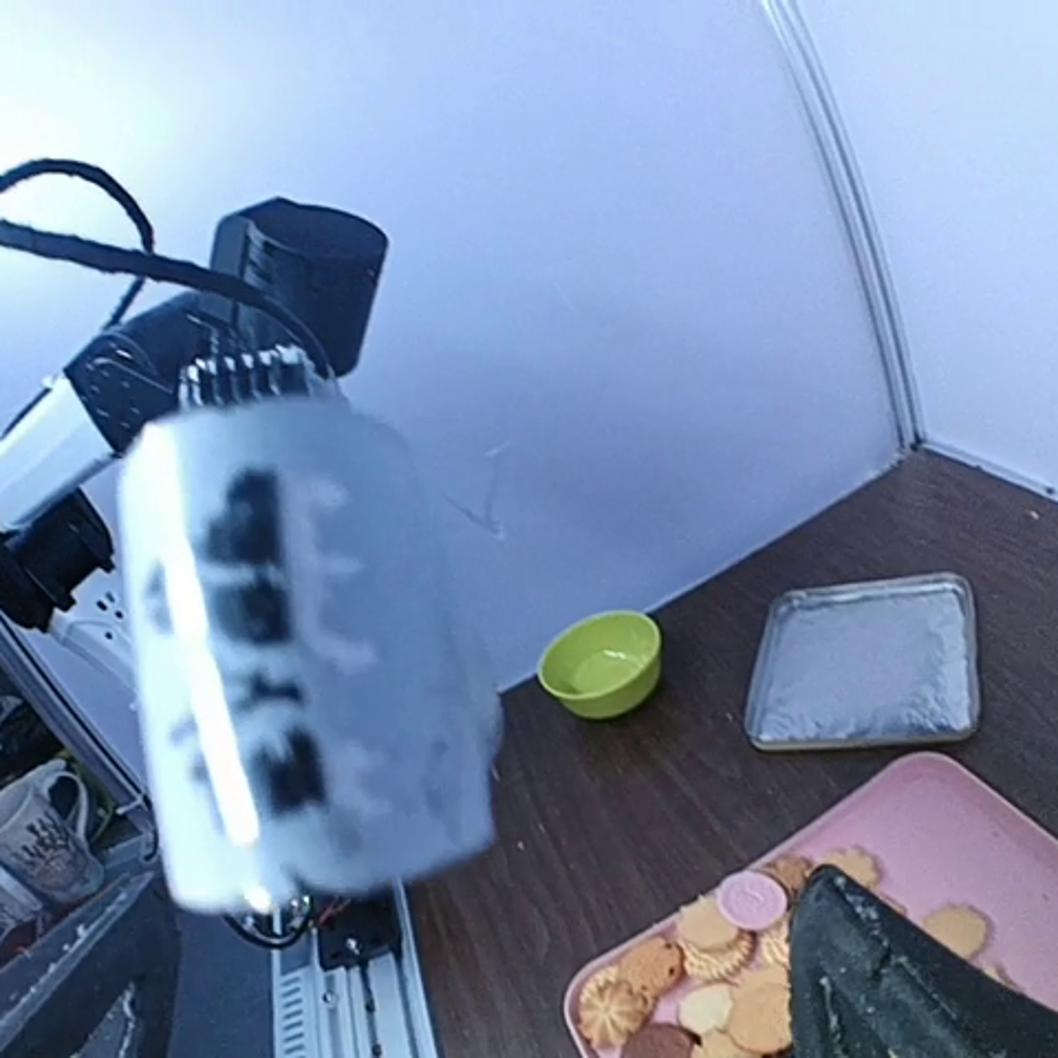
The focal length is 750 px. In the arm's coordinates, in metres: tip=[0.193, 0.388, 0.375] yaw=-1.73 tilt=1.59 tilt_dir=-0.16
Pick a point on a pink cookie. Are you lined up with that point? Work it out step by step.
Pink cookie: at (752, 902)
Spot straight below the gripper: below the picture
Gap right in the picture ≈ 0.042 m
Gap up in the picture ≈ 0.211 m
Picture right, in the arm's axes = (cos(yaw), sin(yaw)) = (cos(-1.73), sin(-1.73)) = (-0.159, -0.987)
Picture up, in the arm's axes = (-sin(yaw), cos(yaw)) = (0.987, -0.159)
Move = gap right * picture right + gap up * picture up = 0.042 * (-0.159, -0.987) + 0.211 * (0.987, -0.159) = (0.202, -0.075) m
New position = tip + move = (0.193, 0.388) + (0.202, -0.075) = (0.395, 0.313) m
Length of the move = sqrt(0.202^2 + (-0.075)^2) = 0.215 m
Lined up (within 0.02 m)? 0.215 >= 0.02, so no
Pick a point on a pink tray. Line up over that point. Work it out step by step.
Pink tray: at (948, 838)
Spot straight below the gripper: below the picture
Gap right in the picture ≈ 0.177 m
Gap up in the picture ≈ 0.211 m
Picture right, in the arm's axes = (cos(yaw), sin(yaw)) = (cos(-1.73), sin(-1.73)) = (-0.159, -0.987)
Picture up, in the arm's axes = (-sin(yaw), cos(yaw)) = (0.987, -0.159)
Move = gap right * picture right + gap up * picture up = 0.177 * (-0.159, -0.987) + 0.211 * (0.987, -0.159) = (0.180, -0.208) m
New position = tip + move = (0.193, 0.388) + (0.180, -0.208) = (0.373, 0.180) m
Length of the move = sqrt(0.180^2 + (-0.208)^2) = 0.275 m
Lined up already (within 0.02 m)? 0.275 >= 0.02, so no
